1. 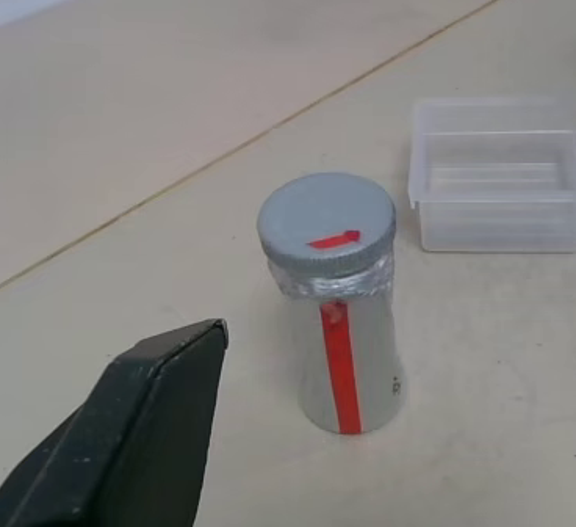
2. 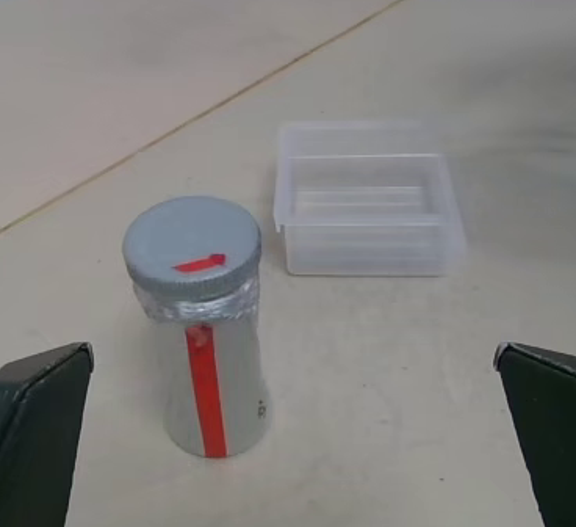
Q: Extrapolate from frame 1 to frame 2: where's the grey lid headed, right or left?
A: Left.
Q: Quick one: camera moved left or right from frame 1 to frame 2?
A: Right.
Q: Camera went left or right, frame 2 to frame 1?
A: Left.
